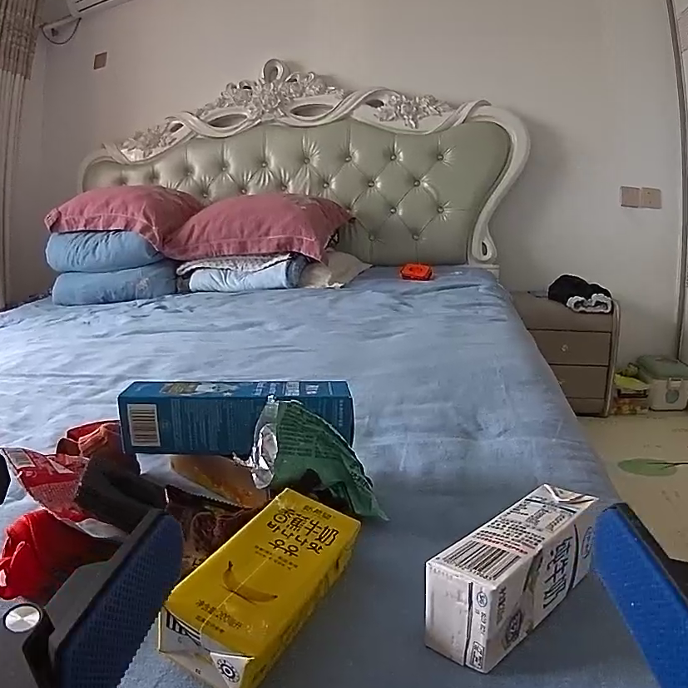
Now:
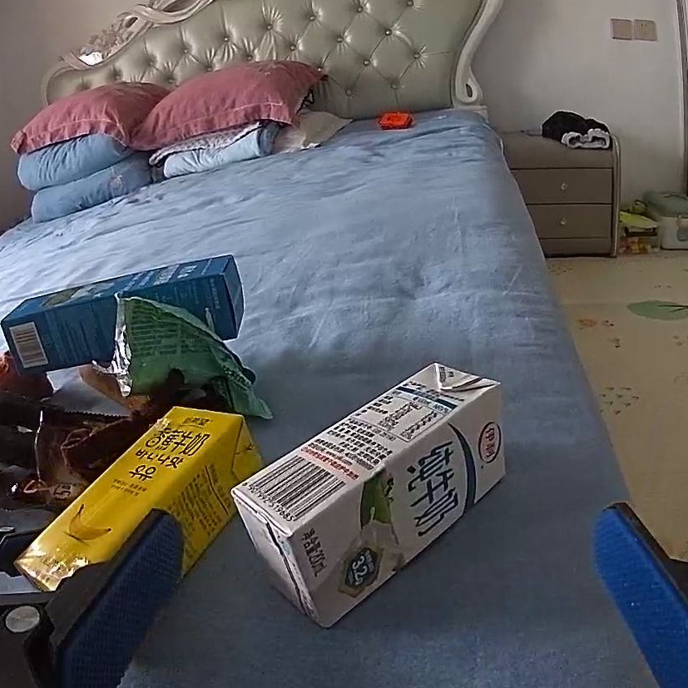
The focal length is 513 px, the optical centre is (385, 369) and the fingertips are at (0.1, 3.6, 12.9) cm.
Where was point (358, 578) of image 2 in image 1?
[510, 634]
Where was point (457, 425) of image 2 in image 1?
[577, 525]
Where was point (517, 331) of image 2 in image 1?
[571, 471]
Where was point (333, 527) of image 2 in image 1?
[512, 589]
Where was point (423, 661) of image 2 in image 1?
out of view
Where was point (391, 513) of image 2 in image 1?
[535, 586]
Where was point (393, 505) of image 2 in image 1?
[538, 579]
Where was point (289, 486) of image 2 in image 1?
[478, 558]
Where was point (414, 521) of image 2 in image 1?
[543, 595]
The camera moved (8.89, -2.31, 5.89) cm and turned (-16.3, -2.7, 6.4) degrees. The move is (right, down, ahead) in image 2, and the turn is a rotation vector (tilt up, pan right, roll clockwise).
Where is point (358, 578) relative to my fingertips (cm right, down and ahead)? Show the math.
Same point in image 1: (510, 634)
Lens distortion: too large to triangulate
Depth by eye ~ 17.4 cm
Right of the camera ~ -1.0 cm
Down from the camera ~ 7.6 cm
From the fingertips = (right, down, depth) - fingertips = (-1.0, 7.6, 17.4) - (0.1, 3.6, 12.9) = (-1.1, 4.0, 4.5) cm
If I closed now, would that point be between the fingertips? no
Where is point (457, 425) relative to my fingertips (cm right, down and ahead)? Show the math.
Same point in image 1: (577, 525)
Lens distortion: too large to triangulate
Depth by eye ~ 19.2 cm
Right of the camera = (x - centre x) * depth / focal length = (457 - 385) * 19.2 / 513 = 2.7 cm
Down from the camera = (y - centre y) * depth / focal length = (425 - 369) * 19.2 / 513 = 2.1 cm
From the fingertips = (right, down, depth) - fingertips = (2.7, 2.1, 19.2) - (0.1, 3.6, 12.9) = (2.6, -1.5, 6.3) cm
If I closed now, would that point be between the fingertips? no
